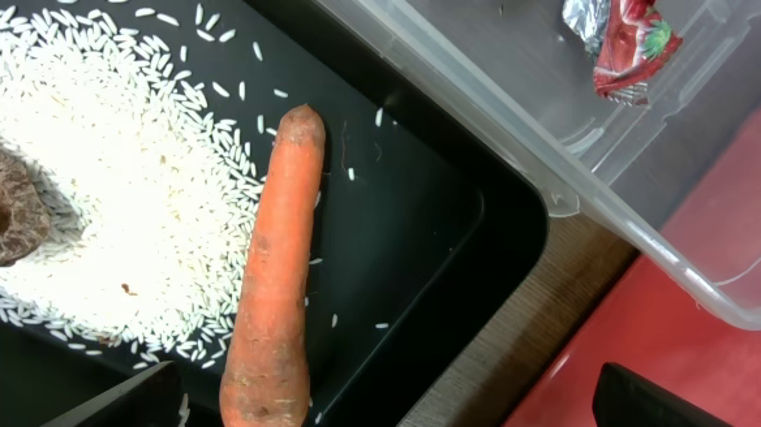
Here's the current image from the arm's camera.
In the comparison of the carrot and the red wrapper, the gripper's nearest is the carrot.
Only counting the approach direction, the black tray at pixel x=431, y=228 is forward of the fingertip plane by 11 centimetres.
The side offset from the fingertips to the black tray works out to 2 centimetres to the right.
